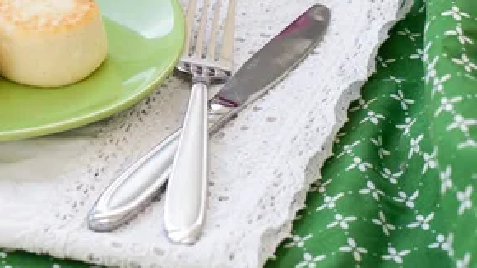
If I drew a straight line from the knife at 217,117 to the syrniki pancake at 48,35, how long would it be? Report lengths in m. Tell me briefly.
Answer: ~0.096m
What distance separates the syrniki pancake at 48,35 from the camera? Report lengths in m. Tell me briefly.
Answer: Estimated at 1.014m.
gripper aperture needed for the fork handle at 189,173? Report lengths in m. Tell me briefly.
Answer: My estimate is 0.016m.
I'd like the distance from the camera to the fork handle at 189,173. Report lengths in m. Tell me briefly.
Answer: About 0.980m.
